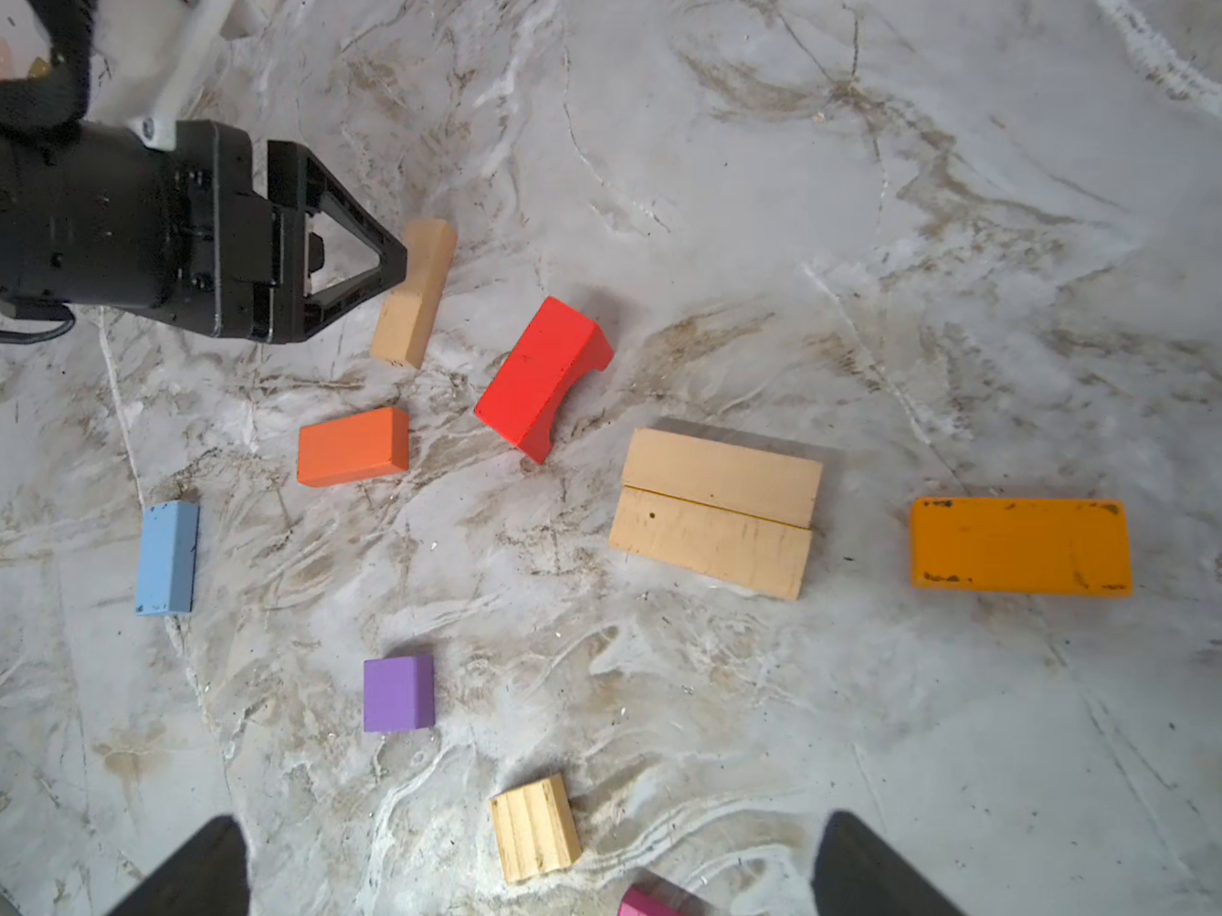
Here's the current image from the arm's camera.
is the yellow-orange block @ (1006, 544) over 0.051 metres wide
no
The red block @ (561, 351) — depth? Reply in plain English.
Looks like 0.265 metres.
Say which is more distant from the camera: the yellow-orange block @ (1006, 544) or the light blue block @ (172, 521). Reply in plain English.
The more distant is the light blue block.
